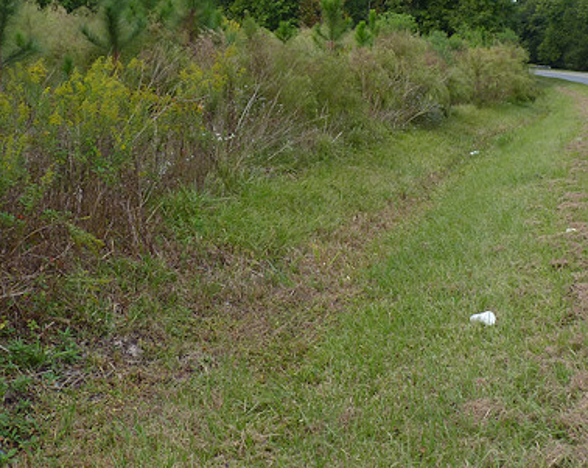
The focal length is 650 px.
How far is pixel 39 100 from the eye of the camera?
17.1ft

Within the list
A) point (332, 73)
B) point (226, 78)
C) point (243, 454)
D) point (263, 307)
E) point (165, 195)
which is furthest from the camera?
point (332, 73)

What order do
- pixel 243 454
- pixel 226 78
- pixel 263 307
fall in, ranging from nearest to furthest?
pixel 243 454 < pixel 263 307 < pixel 226 78

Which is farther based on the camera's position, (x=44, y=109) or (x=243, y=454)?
(x=44, y=109)

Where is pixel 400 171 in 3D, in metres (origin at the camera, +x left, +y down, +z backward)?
(-1.50, -0.89, -9.33)

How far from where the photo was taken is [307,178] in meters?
8.14

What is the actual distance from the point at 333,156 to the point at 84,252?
17.5 ft

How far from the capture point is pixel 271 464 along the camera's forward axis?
9.48ft

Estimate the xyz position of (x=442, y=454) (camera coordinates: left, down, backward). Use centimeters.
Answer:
(-64, 95, -286)

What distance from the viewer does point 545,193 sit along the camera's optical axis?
767 cm

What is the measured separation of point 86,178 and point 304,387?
8.29 feet

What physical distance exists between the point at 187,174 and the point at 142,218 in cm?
140

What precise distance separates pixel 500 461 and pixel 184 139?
4.74m

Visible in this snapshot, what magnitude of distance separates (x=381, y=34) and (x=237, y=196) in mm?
9751

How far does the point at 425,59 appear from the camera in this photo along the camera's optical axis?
14714 mm

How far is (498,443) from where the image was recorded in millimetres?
2941

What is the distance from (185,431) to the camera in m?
3.16

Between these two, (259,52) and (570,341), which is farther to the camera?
(259,52)

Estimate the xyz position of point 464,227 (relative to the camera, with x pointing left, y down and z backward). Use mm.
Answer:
(-1671, -68, -6507)

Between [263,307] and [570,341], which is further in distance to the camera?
[263,307]

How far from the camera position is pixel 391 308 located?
15.1ft

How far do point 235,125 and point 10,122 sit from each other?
3.59 metres

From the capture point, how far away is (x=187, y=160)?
6.56 metres
